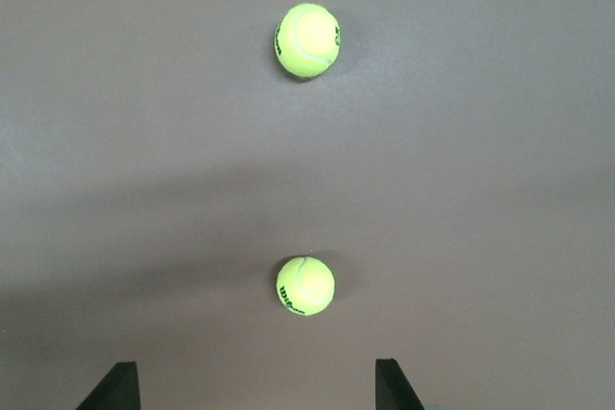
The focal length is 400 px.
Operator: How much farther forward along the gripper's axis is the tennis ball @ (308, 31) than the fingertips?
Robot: approximately 245 mm
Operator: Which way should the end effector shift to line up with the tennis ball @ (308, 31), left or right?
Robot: right
